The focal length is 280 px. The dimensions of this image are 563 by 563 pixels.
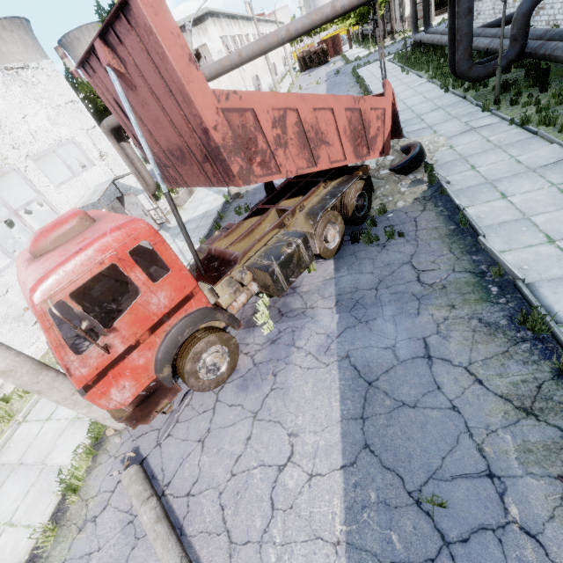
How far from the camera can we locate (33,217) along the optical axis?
1806cm

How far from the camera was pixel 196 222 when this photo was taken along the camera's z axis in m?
14.1

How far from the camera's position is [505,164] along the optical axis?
8.17 metres

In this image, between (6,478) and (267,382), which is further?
(6,478)

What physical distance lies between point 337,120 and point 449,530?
7.25 metres

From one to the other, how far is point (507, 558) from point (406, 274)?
183 inches

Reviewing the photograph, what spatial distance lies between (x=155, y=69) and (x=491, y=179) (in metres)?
8.64

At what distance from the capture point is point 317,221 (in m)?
6.91

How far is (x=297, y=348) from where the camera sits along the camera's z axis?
19.7 ft

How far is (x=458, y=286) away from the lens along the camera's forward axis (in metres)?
5.70

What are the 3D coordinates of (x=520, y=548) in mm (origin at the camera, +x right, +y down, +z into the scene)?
(2544, 2843, 2998)

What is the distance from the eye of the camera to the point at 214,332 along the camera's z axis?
5520 millimetres

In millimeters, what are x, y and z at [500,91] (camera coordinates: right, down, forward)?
(9271, -8008, 11891)

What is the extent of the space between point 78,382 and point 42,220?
64.5ft

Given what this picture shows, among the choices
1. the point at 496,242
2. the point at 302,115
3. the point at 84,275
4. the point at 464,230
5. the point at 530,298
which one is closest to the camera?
the point at 84,275

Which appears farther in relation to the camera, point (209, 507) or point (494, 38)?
point (494, 38)

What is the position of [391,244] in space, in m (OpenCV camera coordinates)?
(2.91, -0.98, 7.41)

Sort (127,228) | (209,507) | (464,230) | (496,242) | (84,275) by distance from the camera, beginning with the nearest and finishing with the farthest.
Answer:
(84,275) < (127,228) < (209,507) < (496,242) < (464,230)

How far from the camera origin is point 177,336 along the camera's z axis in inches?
189

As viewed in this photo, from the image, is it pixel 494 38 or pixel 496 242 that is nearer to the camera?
pixel 496 242

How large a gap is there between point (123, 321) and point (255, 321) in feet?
11.2

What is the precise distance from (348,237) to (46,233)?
6.79 metres

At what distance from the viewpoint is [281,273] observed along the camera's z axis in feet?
20.2
